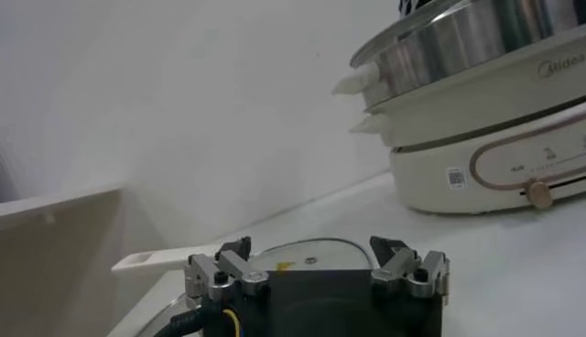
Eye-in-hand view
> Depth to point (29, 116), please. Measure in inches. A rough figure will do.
27 inches.
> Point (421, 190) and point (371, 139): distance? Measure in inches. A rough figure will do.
15 inches.
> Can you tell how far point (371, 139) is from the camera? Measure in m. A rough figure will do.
0.72 metres.
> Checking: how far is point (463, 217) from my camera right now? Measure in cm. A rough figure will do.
33 centimetres.
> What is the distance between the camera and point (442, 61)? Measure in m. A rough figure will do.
0.29 metres.
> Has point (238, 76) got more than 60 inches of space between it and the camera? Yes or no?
No.
